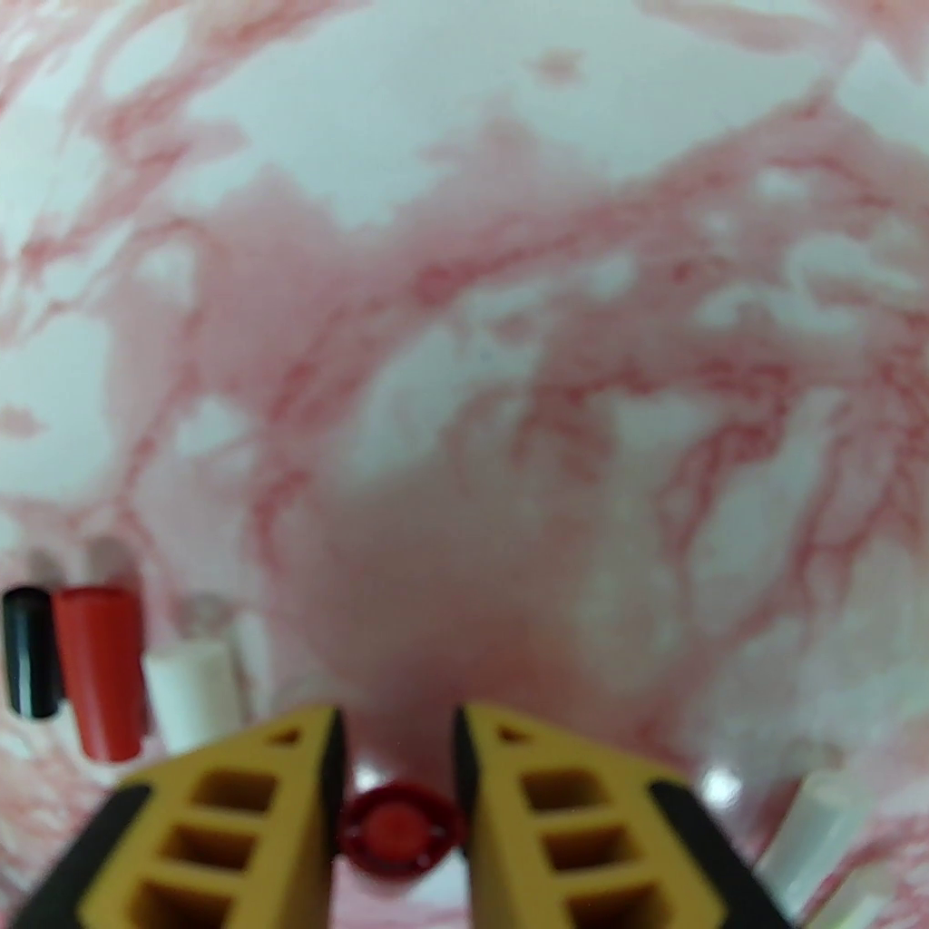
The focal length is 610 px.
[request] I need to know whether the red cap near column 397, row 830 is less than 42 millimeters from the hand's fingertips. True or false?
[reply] True.
